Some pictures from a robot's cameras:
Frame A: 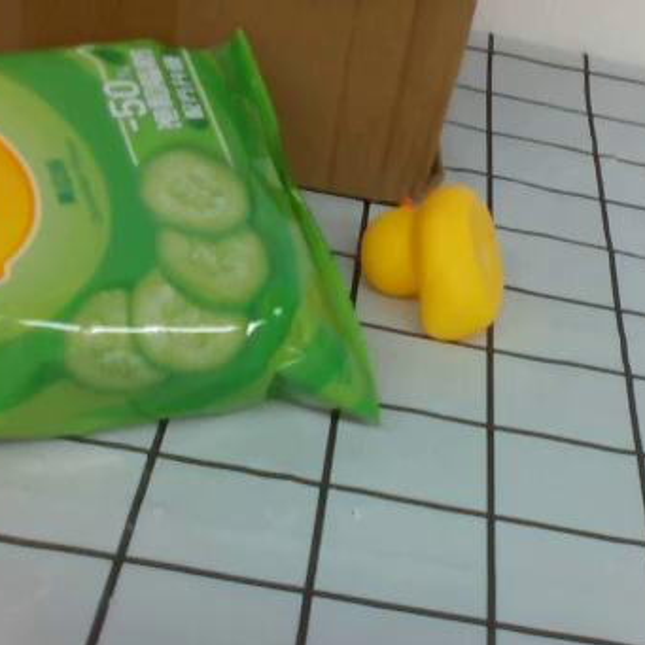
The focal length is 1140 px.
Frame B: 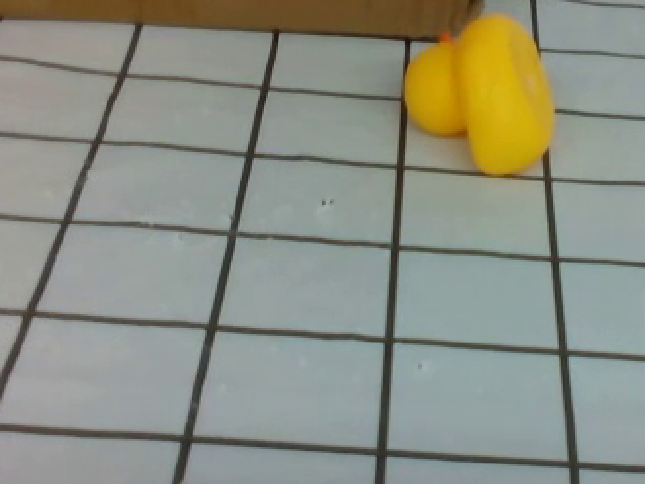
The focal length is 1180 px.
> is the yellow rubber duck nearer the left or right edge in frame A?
right
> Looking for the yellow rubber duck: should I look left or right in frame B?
right
